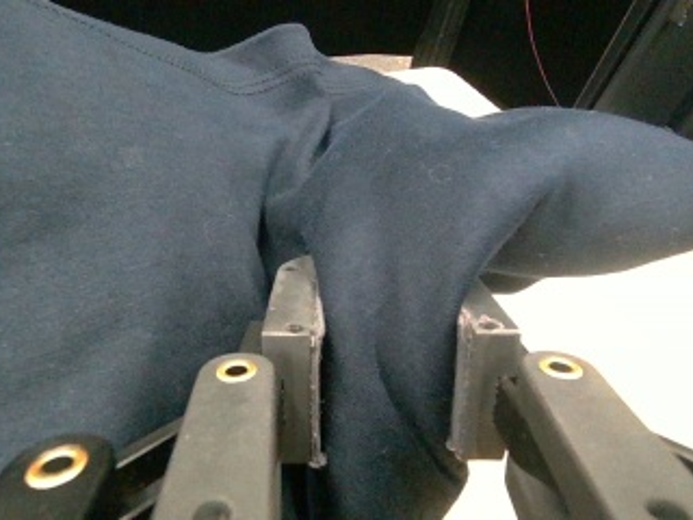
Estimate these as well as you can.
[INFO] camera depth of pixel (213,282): 103 millimetres
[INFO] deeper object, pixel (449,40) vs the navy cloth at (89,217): pixel (449,40)
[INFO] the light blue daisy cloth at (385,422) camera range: not visible
